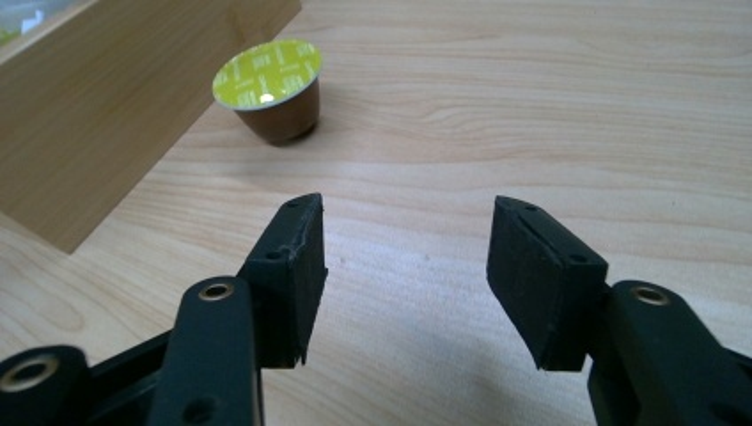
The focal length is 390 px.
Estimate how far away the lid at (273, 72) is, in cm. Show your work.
Real span: about 5.1 cm
Opposite edges: (213, 92), (319, 57)
Span in pixels = sqrt((319 - 213)^2 + (92 - 57)^2) = 112 px
Distance = focal length * real span / span in pixels = 390 * 5.1 / 112 = 17.8 cm
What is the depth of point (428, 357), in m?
0.126
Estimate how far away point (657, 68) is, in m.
0.189
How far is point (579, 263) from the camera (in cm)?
6.7
